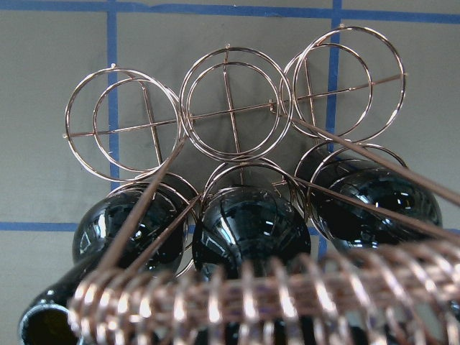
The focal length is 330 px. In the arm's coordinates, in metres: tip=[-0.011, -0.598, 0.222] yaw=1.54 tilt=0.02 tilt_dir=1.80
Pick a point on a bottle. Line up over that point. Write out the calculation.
Bottle: at (358, 179)
Where the gripper would land: (239, 206)
Error right in the picture ~ 0.075 m
Error up in the picture ~ 0.047 m
Picture right, in the arm's axes = (cos(yaw), sin(yaw)) = (cos(1.54), sin(1.54)) = (0.031, 1.000)
Picture up, in the arm's axes = (-sin(yaw), cos(yaw)) = (-1.000, 0.031)
Move = error right * picture right + error up * picture up = 0.075 * (0.031, 1.000) + 0.047 * (-1.000, 0.031) = (-0.045, 0.076) m
New position = tip + move = (-0.011, -0.598) + (-0.045, 0.076) = (-0.056, -0.522) m
Length of the move = sqrt((-0.045)**2 + 0.076**2) = 0.088 m
Lined up to begin with (within 0.02 m)? 0.088 >= 0.02, so no
